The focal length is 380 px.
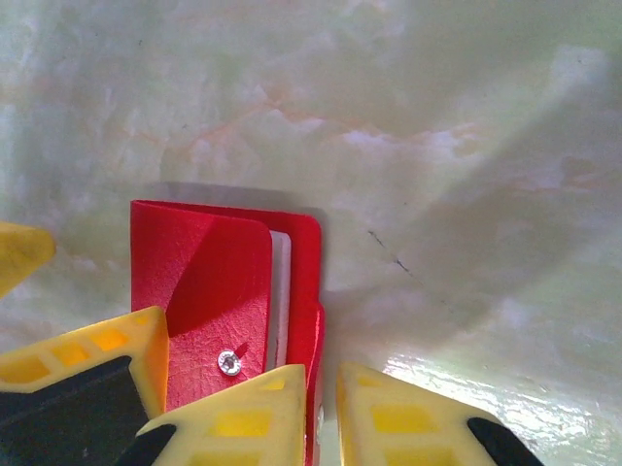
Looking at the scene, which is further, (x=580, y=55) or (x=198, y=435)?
(x=580, y=55)

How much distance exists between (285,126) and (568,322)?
107mm

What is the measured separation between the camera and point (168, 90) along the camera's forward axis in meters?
0.156

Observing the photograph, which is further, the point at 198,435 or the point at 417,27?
the point at 417,27

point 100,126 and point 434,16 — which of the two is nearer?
point 434,16

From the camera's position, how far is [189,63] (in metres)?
0.150

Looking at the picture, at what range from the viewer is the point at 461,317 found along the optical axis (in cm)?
11.5

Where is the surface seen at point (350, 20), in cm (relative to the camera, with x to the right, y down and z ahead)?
(1.2, -6.9, 12.2)

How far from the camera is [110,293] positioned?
18.1 cm

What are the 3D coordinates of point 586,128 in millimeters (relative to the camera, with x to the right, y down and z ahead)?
(72, -28, 98)

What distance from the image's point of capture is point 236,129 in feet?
0.470

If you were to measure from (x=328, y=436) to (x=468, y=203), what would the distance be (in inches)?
3.80

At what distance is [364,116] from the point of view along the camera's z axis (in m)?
0.122

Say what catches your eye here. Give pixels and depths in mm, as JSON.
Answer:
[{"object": "snap stud", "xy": [231, 361], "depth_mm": 136}]

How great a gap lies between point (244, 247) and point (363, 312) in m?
0.046

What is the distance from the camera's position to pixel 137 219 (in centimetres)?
15.0

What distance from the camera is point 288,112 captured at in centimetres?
13.4

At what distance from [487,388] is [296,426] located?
6.8 cm
